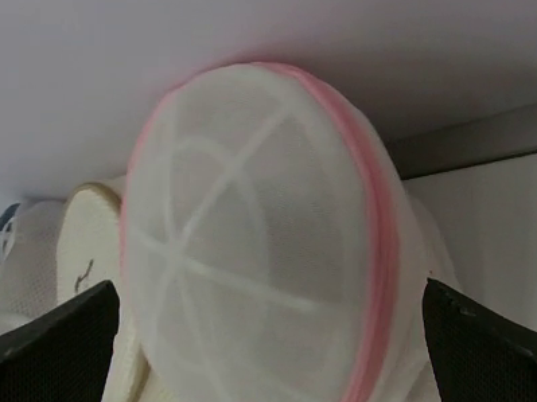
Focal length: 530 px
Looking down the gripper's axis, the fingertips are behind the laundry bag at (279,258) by 2.2cm.
